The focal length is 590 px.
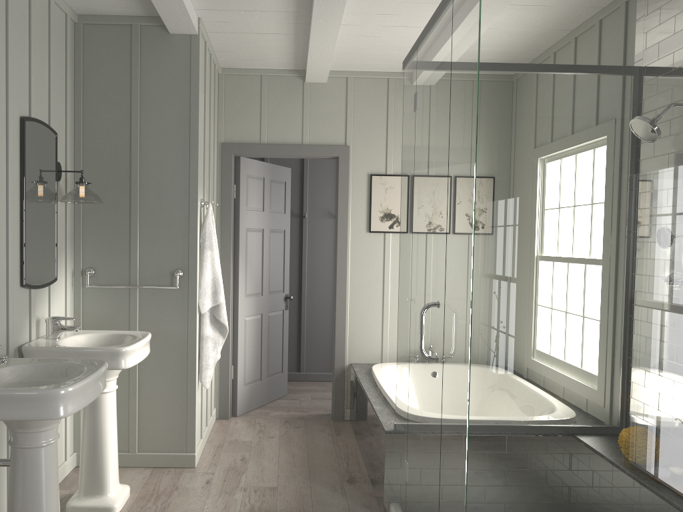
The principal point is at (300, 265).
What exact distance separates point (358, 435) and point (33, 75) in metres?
3.03

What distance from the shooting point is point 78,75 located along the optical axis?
11.8 feet

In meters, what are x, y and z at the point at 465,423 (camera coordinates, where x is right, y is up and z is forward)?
(0.52, -0.50, 1.87)

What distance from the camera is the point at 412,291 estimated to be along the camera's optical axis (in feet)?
8.84

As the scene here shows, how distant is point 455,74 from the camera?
205 centimetres

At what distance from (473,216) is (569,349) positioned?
0.51 metres

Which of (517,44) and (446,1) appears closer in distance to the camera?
(517,44)

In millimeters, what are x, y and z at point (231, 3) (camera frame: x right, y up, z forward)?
(-392, 1492, 3360)

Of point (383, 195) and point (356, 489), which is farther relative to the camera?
point (383, 195)

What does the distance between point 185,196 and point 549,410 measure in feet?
8.18

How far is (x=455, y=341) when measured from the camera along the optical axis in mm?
1998

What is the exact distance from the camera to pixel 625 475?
1863mm

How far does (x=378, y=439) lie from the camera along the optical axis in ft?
10.8

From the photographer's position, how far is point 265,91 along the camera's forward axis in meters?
4.63

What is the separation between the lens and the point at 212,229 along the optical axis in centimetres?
378

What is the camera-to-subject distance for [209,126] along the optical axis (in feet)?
13.6

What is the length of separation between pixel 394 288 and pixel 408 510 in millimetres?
2241

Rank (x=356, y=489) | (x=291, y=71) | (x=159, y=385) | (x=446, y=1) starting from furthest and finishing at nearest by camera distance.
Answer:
(x=291, y=71), (x=159, y=385), (x=356, y=489), (x=446, y=1)

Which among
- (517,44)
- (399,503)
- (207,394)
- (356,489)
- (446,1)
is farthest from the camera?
(207,394)

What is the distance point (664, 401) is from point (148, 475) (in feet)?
9.26

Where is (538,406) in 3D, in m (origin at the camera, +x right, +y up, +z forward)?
(0.75, -0.44, 1.85)

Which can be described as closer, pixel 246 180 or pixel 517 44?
pixel 517 44

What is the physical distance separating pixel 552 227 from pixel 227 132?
3.26 metres
